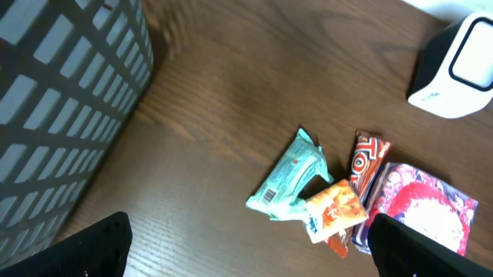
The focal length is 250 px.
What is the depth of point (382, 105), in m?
0.388
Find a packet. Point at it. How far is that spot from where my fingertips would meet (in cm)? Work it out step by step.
Where the fingertips would meet: at (245, 227), depth ≈ 9.5 cm
Packet: at (334, 207), depth ≈ 30.1 cm
Ahead = object depth - fingertip depth = 30.1 - 9.5 = 20.6 cm
Right of the fingertips ≈ 10.6 cm
Down from the fingertips ≈ 4.9 cm
Distance = √(ahead² + right² + down²) = √(20.6² + 10.6² + 4.9²) = 23.7 cm
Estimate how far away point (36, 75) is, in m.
0.126
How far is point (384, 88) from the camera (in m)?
0.392
